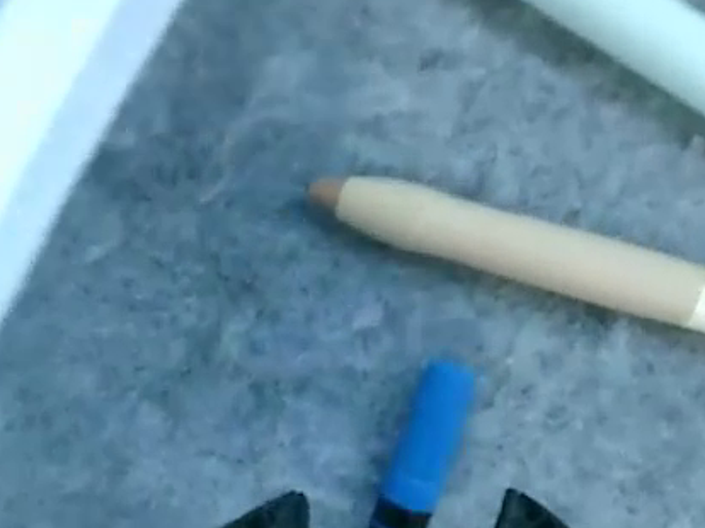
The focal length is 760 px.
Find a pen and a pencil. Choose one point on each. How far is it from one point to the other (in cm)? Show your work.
Pen: pixel (419, 441), depth ≈ 13.3 cm
Pencil: pixel (533, 254), depth ≈ 13.1 cm
Gap in the image plane ≈ 3.8 cm
Depth gap = 13.3 - 13.1 = 0.2 cm
Total distance = √(gap in the image plane² + depth gap²) = √(3.8² + 0.2²) = 3.8 cm
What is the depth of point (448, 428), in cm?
13.4
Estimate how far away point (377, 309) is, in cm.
13.9
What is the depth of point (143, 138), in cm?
13.8
